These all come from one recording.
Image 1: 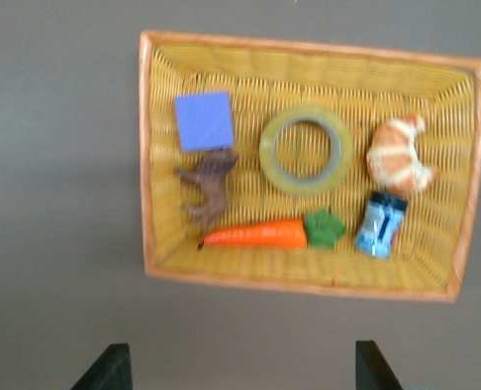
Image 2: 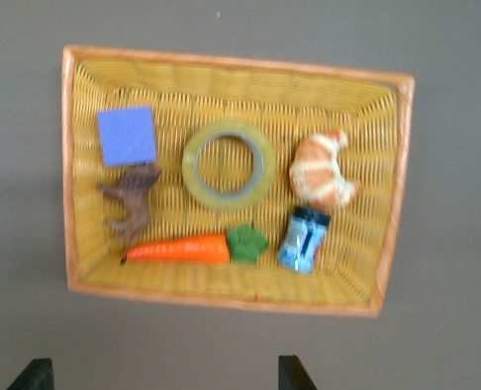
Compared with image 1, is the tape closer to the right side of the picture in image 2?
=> no
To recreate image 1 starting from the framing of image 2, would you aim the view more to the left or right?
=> left
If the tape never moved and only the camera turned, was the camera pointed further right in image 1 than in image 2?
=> no
